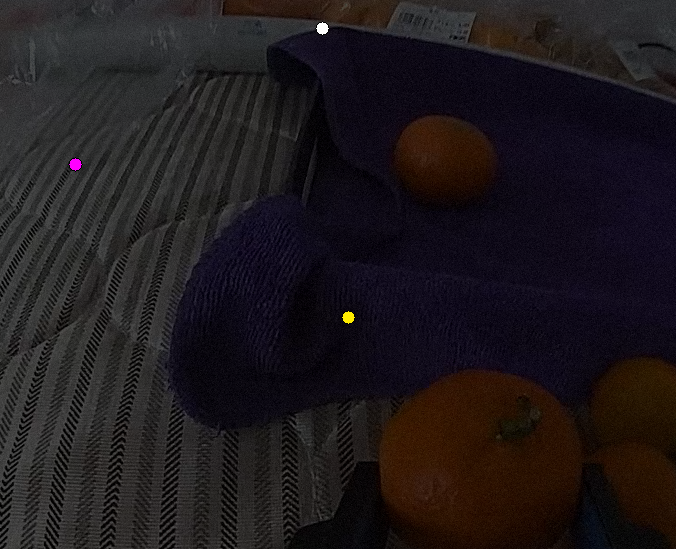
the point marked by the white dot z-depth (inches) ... 11.0
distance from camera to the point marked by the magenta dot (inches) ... 9.4
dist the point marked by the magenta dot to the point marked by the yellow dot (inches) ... 6.7
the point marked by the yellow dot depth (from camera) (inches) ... 5.6
